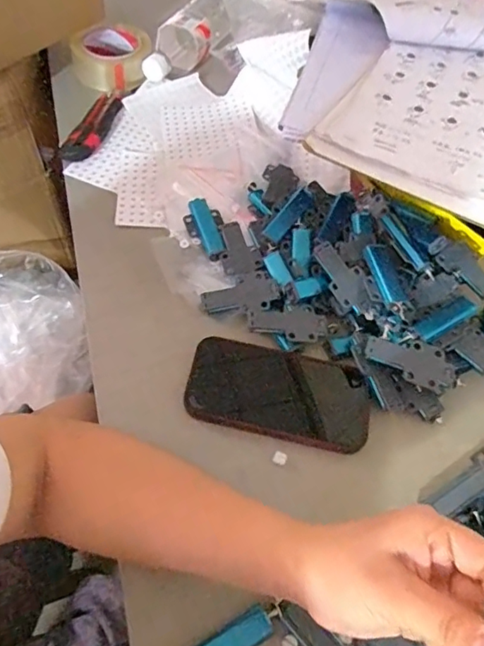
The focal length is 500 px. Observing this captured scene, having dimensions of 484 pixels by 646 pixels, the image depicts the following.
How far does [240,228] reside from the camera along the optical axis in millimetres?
556

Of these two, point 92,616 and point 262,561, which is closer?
point 262,561

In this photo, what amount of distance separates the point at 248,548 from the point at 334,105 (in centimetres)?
43.4

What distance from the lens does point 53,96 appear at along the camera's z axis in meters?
0.69

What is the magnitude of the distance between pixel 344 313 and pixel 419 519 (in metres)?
0.25

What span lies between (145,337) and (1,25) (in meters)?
0.43

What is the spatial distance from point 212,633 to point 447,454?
248 millimetres

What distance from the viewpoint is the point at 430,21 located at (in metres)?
0.58

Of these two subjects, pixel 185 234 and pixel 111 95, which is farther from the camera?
pixel 111 95

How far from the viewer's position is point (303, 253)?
53.1 centimetres

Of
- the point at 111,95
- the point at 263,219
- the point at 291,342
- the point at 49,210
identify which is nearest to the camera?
the point at 291,342

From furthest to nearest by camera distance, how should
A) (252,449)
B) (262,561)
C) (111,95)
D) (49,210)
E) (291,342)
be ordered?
1. (49,210)
2. (111,95)
3. (291,342)
4. (252,449)
5. (262,561)

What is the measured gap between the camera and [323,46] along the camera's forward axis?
601 millimetres

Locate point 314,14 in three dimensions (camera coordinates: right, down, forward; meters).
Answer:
(0.094, -0.403, 0.652)

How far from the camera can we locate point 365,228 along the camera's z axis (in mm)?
534

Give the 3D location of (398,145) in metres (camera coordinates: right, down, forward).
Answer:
(0.152, -0.173, 0.495)

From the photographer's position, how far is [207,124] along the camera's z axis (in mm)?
657

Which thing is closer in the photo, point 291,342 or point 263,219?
point 291,342

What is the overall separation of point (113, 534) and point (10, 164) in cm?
58.9

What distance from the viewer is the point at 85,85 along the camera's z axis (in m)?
0.67

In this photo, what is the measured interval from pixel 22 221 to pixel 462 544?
0.76 metres

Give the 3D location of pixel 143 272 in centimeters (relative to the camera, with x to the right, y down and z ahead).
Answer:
(-10.5, -5.4, 52.5)

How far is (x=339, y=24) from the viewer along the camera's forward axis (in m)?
0.63
